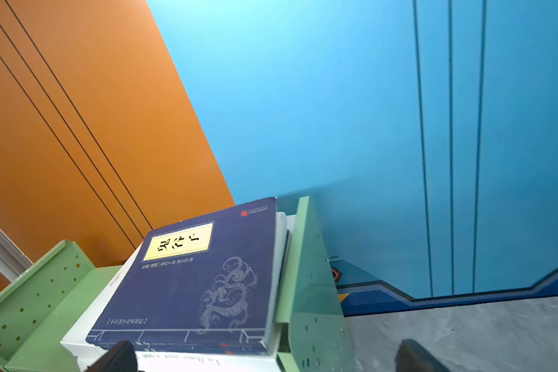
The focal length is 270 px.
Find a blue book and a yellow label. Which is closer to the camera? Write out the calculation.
Blue book: pixel (193, 300), depth ~ 23.8 cm
Yellow label: pixel (190, 240), depth ~ 29.3 cm
Depths: 23.8 < 29.3
Closer to the camera: blue book
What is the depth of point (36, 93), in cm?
45.4
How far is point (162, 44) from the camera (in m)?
0.384
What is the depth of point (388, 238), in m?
0.493
